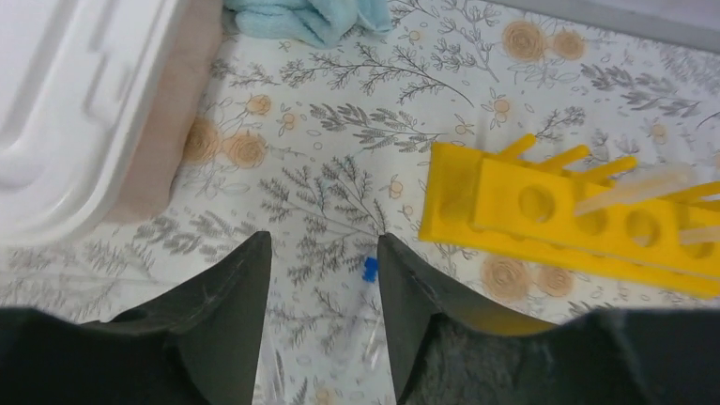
The side of the gripper that the yellow test-tube rack located at 502,200 is on is the right.
The gap between the jaw tips and the floral table cover located at 320,125 is about 0.19 meters.
The approach-axis offset between the TCP and the yellow test-tube rack located at 502,200 is 0.06 meters.
